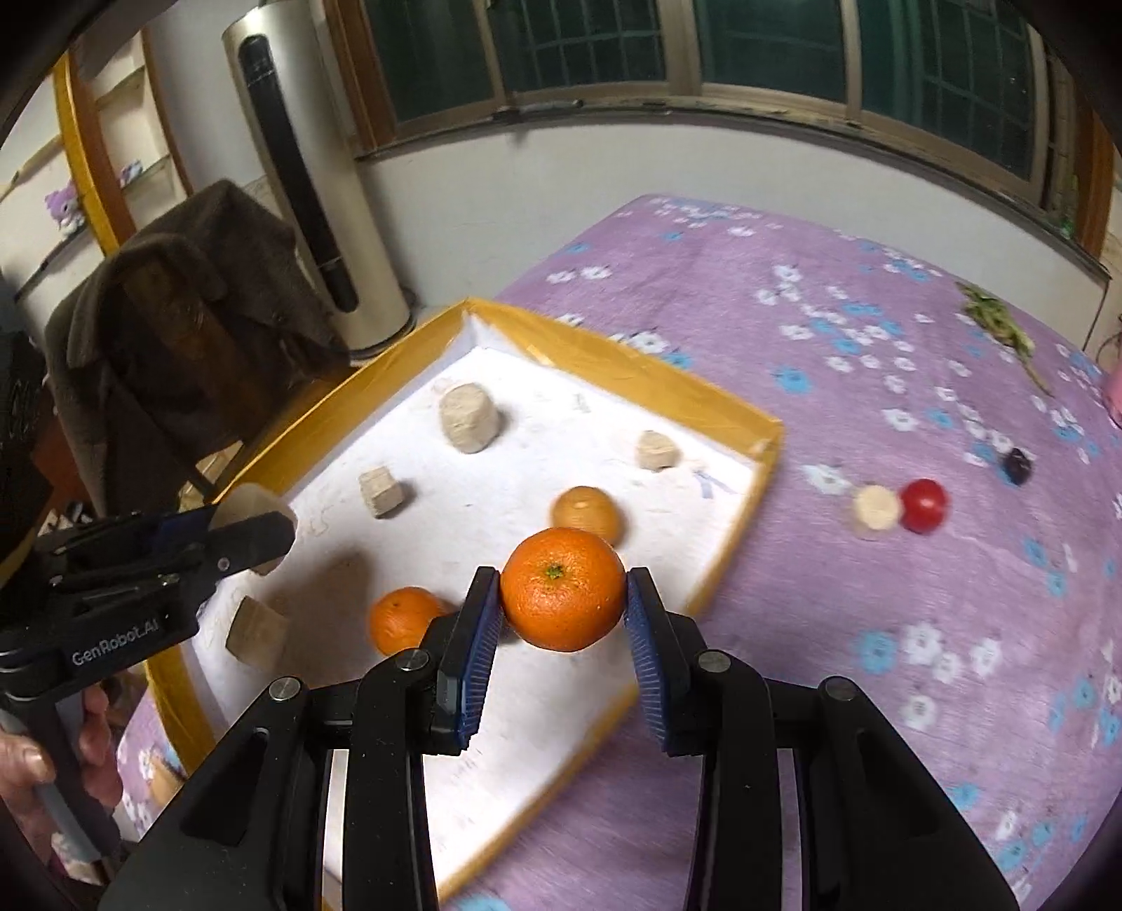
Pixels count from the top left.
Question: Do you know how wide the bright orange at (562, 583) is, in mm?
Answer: Best guess: 32 millimeters.

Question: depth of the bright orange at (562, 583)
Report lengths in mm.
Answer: The bright orange at (562, 583) sits about 104 millimeters away.

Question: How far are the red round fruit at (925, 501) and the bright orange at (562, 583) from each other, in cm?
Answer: I get 19.7 centimeters.

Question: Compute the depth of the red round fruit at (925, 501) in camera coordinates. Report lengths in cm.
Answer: Maybe 16.2 centimeters.

